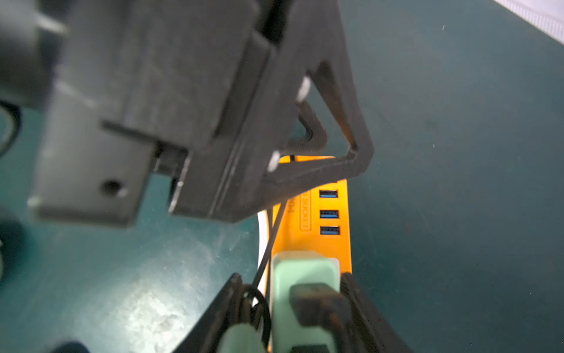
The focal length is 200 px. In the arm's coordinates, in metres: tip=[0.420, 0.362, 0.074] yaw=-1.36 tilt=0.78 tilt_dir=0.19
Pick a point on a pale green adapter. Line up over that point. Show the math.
Pale green adapter: at (305, 275)
Spot straight below the gripper: (289, 285)
Offset right in the picture ≈ 0.005 m
Offset up in the picture ≈ 0.007 m
Picture right, in the arm's axes = (cos(yaw), sin(yaw)) = (cos(-1.36), sin(-1.36)) = (0.209, -0.978)
Picture up, in the arm's axes = (-sin(yaw), cos(yaw)) = (0.978, 0.209)
Move = offset right × picture right + offset up × picture up = 0.005 × (0.209, -0.978) + 0.007 × (0.978, 0.209) = (0.008, -0.003) m
Target = tip + move = (0.420, 0.362) + (0.008, -0.003) = (0.428, 0.359) m
Length of the move = √(0.008² + (-0.003)²) = 0.009 m
Lined up to begin with (within 0.02 m)? 0.009 < 0.02, so yes
